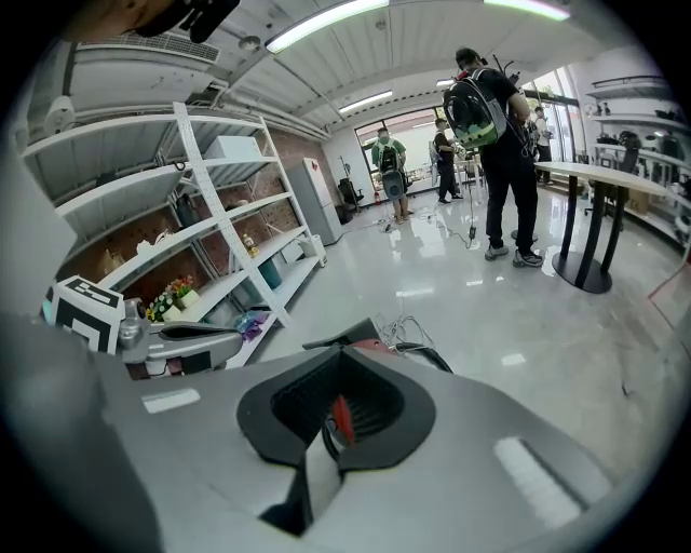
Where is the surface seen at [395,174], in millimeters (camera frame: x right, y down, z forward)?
(827, -1518, 2258)

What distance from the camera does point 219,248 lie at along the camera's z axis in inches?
58.31

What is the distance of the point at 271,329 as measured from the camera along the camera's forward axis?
1.363 metres

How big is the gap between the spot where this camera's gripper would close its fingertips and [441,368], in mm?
807

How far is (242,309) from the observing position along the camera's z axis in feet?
5.086

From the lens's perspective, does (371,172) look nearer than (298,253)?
No

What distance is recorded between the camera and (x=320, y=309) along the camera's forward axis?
1.388 m

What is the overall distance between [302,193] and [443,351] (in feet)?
8.924

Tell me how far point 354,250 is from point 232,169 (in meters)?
1.741

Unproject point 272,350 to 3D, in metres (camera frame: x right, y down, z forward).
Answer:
(-0.538, 0.605, 1.131)

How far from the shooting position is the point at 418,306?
102.9 centimetres

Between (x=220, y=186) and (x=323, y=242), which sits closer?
(x=220, y=186)

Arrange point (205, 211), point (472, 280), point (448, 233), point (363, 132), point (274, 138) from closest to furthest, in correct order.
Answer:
1. point (472, 280)
2. point (205, 211)
3. point (448, 233)
4. point (274, 138)
5. point (363, 132)

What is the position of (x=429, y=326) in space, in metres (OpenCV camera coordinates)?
(0.505, 0.320, 0.862)

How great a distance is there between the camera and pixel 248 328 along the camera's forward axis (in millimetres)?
1069

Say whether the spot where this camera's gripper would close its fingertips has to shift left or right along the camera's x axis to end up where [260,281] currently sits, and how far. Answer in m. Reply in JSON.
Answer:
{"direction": "left", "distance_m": 0.621}

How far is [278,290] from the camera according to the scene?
1584mm

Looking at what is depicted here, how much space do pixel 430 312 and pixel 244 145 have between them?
2.057 metres

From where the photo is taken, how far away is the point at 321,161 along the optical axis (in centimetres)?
431.2

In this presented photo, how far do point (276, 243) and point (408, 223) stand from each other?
2085 mm

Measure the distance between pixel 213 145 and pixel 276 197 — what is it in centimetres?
76.5

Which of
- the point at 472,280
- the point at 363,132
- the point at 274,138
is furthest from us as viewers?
the point at 363,132

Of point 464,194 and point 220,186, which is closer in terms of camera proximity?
point 220,186

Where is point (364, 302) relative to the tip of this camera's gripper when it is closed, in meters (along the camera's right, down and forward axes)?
(0.179, 0.192, 1.158)

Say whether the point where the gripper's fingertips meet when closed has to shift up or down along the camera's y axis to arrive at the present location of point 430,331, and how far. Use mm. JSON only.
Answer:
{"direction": "down", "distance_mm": 284}

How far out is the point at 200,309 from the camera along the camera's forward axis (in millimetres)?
767

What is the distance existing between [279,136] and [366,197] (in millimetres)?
3195
